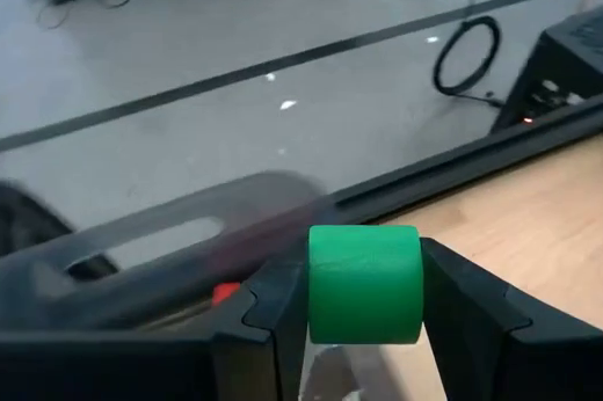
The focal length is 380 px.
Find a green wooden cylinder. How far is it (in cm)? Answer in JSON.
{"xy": [364, 284], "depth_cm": 9.5}
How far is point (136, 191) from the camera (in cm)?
121.7
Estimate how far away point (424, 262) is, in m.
0.094
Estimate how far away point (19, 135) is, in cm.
135.3
